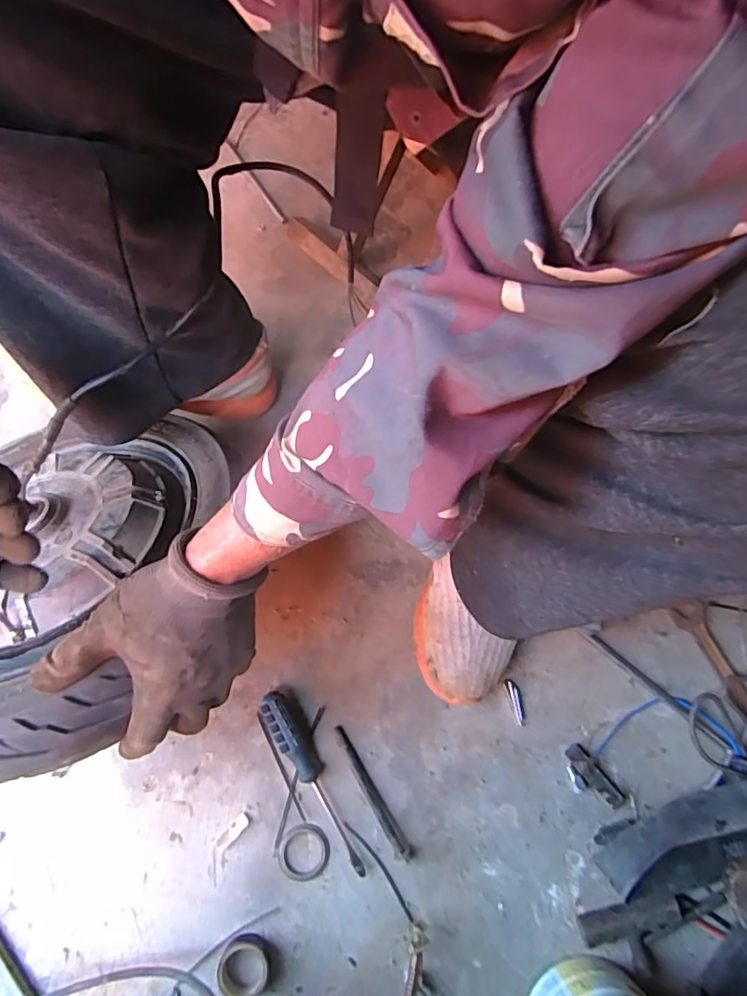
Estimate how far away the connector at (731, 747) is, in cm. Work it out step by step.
Edge pixels: (567, 772), (738, 733)
Actual size across the line of sight ≈ 18.2 cm
Apparent size = √((738 - 567)² + (772 - 733)²) = 175 px
Focal length ≈ 550 px
Distance from the camera = focal length · actual size / apparent size = 550 · 18.2 / 175 = 57.2 cm
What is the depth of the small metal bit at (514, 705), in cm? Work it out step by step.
Edge pixels: (508, 678), (523, 725)
Actual size across the line of sight ≈ 5.3 cm
Apparent size = √((523 - 508)² + (725 - 678)²) = 49 px
Distance from the camera = focal length · actual size / apparent size = 550 · 5.3 / 49 = 59.5 cm
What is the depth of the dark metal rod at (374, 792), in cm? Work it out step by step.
Edge pixels: (335, 729), (410, 859)
Actual size across the line of sight ≈ 15.3 cm
Apparent size = √((410 - 335)² + (859 - 729)²) = 150 px
Distance from the camera = focal length · actual size / apparent size = 550 · 15.3 / 150 = 56.1 cm
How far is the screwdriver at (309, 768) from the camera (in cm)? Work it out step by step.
Edge pixels: (280, 688), (360, 877)
Actual size across the line of sight ≈ 20.6 cm
Apparent size = √((360 - 280)² + (877 - 688)²) = 205 px
Distance from the camera = focal length · actual size / apparent size = 550 · 20.6 / 205 = 55.3 cm
